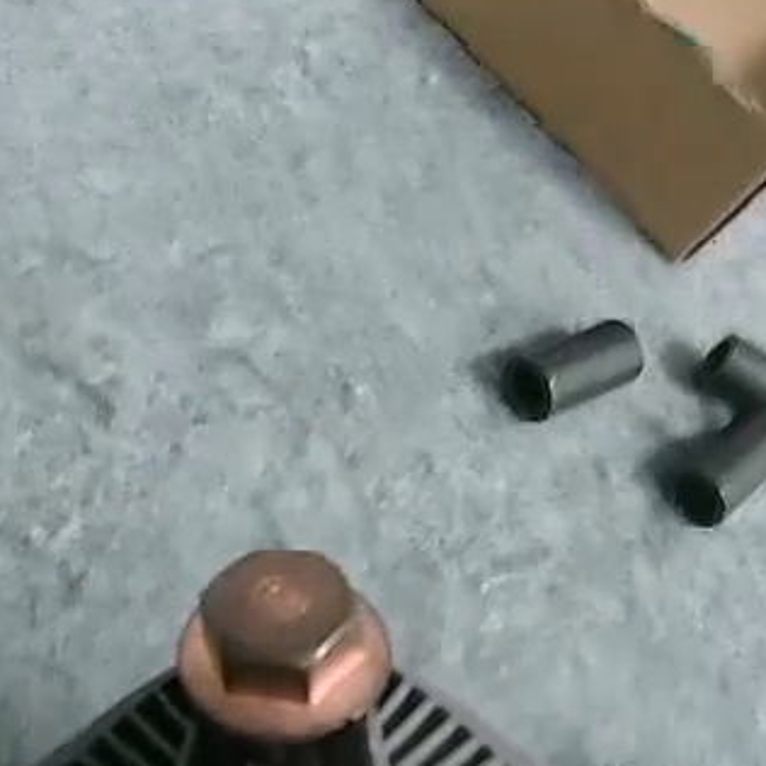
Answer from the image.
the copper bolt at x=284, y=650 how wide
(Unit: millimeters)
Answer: I'd estimate 20 mm.
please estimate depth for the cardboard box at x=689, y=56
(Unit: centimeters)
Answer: Maybe 27.9 cm.
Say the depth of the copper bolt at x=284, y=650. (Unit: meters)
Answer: 0.110 m or so.
